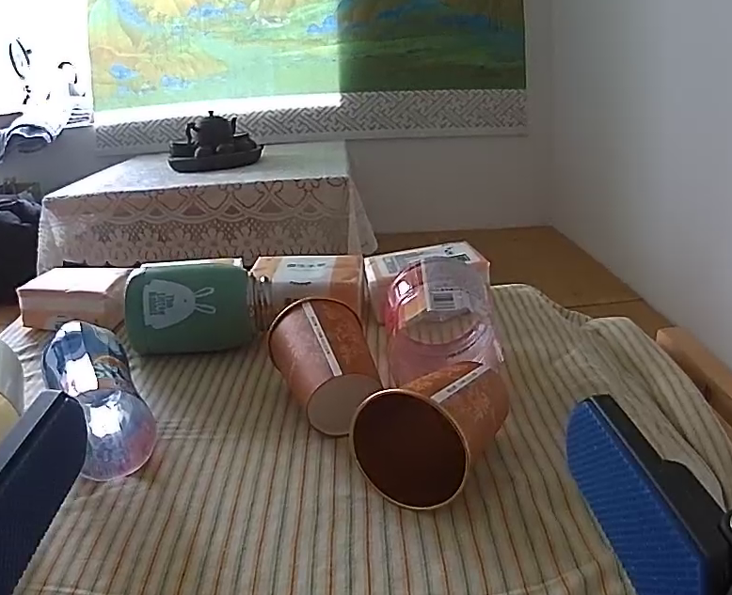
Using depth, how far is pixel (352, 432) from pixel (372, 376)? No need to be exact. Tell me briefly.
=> Approximately 0.05 m.
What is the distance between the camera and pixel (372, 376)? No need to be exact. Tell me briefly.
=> Looks like 0.37 m.
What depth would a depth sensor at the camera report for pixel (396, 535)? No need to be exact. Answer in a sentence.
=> I'd say 0.30 m.
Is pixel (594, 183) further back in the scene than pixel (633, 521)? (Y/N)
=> Y
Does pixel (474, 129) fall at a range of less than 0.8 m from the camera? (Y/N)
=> N
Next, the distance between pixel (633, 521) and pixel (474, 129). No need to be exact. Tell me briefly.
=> Looks like 1.91 m.
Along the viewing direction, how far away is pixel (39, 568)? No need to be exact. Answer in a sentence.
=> I'd say 0.25 m.
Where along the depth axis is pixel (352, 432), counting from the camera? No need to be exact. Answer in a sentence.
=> The depth is 0.33 m.
